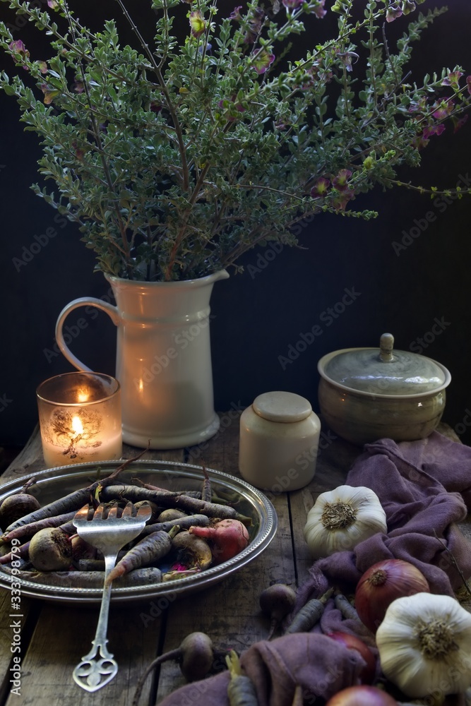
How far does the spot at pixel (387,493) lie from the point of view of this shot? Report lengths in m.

The depth is 1.106 m.

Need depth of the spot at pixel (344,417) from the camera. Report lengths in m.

About 1.217 m from the camera.

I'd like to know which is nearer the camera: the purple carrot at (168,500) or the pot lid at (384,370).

The purple carrot is nearer the lens.

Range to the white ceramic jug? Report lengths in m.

Looks like 1.199 m.

